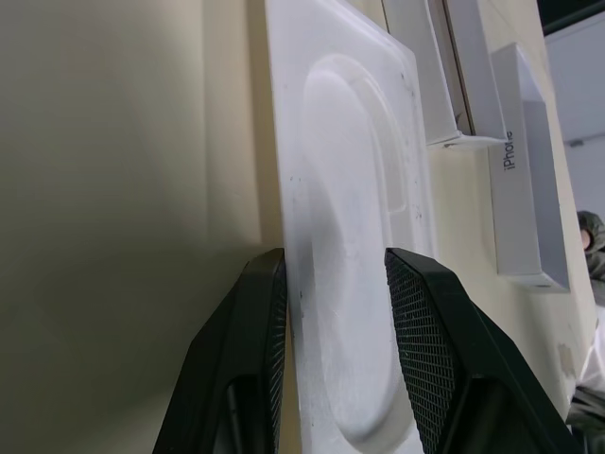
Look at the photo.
farther one between the shallow white rectangular cardboard lid at (527,193) and pixel (122,205): The shallow white rectangular cardboard lid at (527,193)
depth to pixel (204,265): 92 millimeters
camera range to pixel (164,115): 92 millimeters
pixel (170,403) observed depth: 61 millimeters
distance camera to pixel (548,347): 364 millimeters
